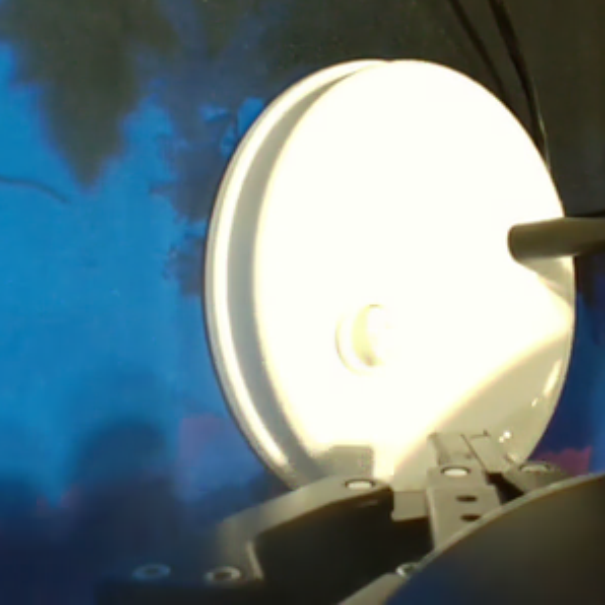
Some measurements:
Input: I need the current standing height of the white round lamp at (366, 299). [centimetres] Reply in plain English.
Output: The white round lamp at (366, 299) rises 3.0 cm from the table.
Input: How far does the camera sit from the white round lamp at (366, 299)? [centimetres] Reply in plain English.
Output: The camera is separated from the white round lamp at (366, 299) by 26.0 cm.
